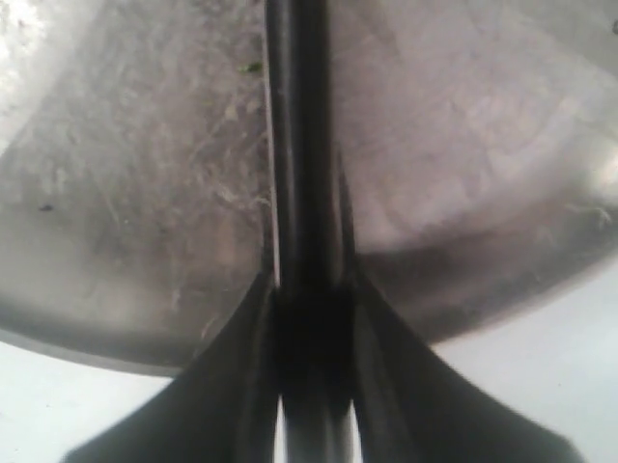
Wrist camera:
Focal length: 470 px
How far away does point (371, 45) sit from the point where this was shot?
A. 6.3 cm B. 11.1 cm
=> B
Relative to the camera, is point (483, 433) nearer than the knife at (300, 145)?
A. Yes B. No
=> A
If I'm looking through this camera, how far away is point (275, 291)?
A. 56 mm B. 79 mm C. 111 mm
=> C
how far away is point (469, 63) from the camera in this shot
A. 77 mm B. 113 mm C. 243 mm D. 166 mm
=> B
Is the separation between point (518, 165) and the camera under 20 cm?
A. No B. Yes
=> B
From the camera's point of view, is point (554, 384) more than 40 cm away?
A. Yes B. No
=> B
